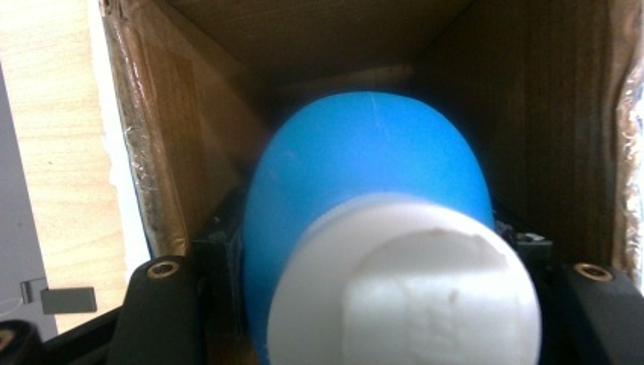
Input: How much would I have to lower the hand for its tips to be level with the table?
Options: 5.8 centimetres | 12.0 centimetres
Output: 12.0 centimetres
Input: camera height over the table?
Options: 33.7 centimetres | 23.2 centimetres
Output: 23.2 centimetres
